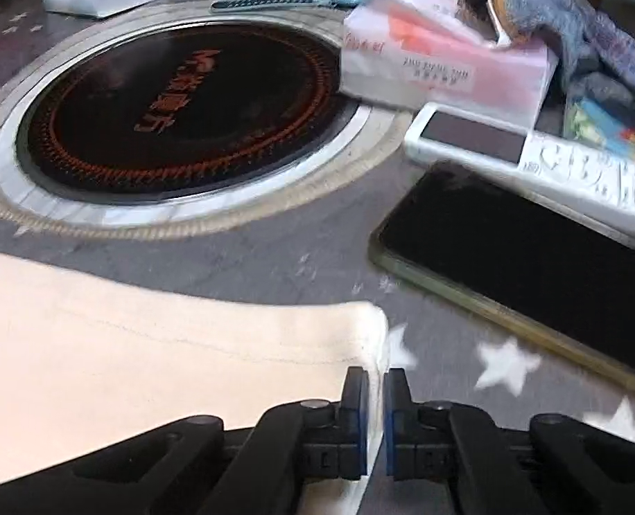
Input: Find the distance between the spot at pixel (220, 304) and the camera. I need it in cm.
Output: Relative to the camera, the spot at pixel (220, 304) sits at a depth of 19 centimeters.
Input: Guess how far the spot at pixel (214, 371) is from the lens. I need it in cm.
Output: The spot at pixel (214, 371) is at a depth of 17 centimeters.
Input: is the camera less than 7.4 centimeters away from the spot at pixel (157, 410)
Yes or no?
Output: no
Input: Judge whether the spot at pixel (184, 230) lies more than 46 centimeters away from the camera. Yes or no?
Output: no
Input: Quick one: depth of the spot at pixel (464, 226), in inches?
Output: The camera sees the spot at pixel (464, 226) at a depth of 8 inches.
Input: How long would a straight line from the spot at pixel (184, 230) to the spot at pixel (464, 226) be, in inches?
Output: The spot at pixel (464, 226) lies at a distance from the spot at pixel (184, 230) of about 5 inches.
